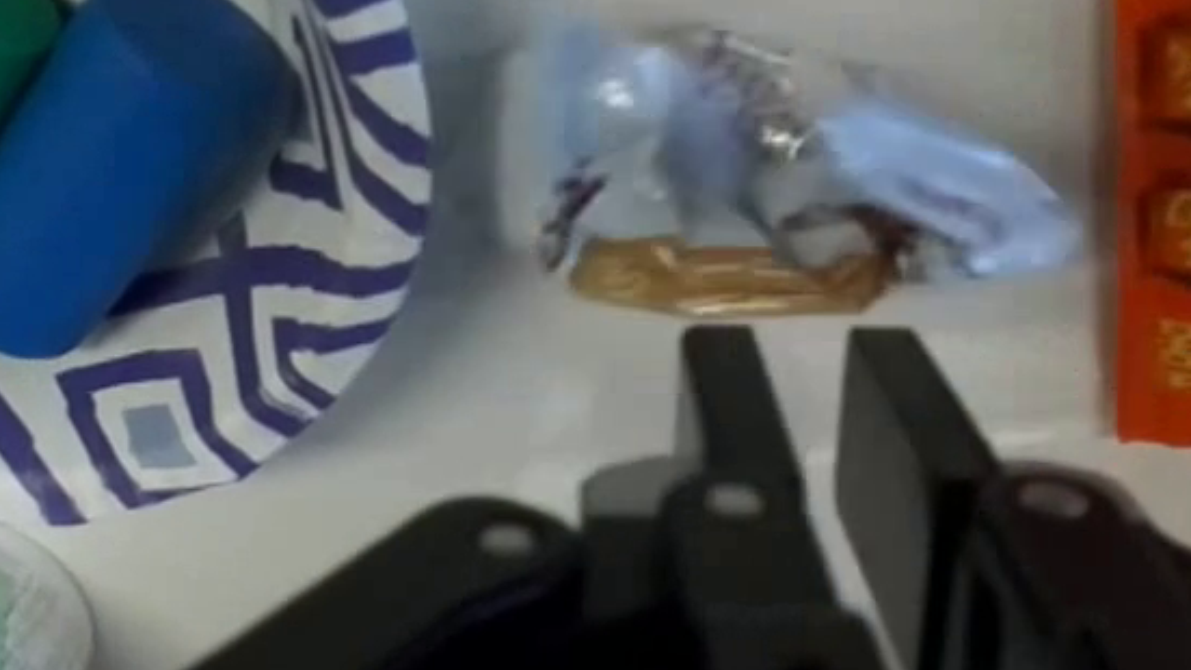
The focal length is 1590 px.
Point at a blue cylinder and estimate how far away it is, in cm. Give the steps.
Position in the image: (154, 113)
Edge pixels: (17, 107), (187, 237)
Size in pixels = sqrt((187 - 17)^2 + (237 - 107)^2) = 214 px
True size ≈ 3.2 cm
Distance from the camera = focal length * true size / size in pixels = 1590 * 3.2 / 214 = 23.8 cm
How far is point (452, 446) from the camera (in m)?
0.296
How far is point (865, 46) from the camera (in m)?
0.240
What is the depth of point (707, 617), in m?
0.105
